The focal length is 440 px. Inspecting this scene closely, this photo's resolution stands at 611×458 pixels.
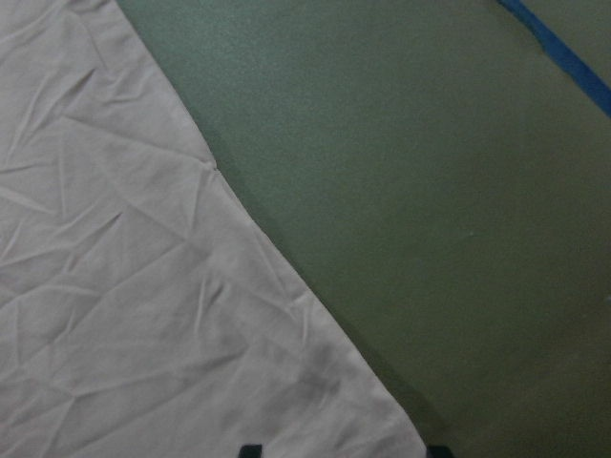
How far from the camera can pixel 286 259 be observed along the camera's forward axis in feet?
0.62

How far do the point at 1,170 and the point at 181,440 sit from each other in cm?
14.8

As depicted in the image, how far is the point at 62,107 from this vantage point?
212 mm

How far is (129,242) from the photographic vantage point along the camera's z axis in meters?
0.19

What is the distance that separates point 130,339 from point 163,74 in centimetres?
12.4

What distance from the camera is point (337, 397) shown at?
17.3 cm

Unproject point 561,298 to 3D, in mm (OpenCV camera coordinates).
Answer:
(103, 29, 178)

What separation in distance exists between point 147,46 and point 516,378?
224 mm

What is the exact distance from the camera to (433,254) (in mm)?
185

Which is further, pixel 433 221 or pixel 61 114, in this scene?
pixel 61 114

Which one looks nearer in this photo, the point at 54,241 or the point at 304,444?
the point at 304,444

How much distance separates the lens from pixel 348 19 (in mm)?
216

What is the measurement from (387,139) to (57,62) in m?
0.17

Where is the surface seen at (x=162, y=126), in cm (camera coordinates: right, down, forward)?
(-6.7, -4.7, 20.6)

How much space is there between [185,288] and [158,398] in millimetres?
45

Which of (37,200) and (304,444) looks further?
(37,200)

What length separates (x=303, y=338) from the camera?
179mm

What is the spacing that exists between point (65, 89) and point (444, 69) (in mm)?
182

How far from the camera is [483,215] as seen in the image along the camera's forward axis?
18.8cm

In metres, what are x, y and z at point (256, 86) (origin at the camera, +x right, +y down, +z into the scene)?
(-0.024, -0.067, 0.209)

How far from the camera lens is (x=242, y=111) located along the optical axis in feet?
0.68
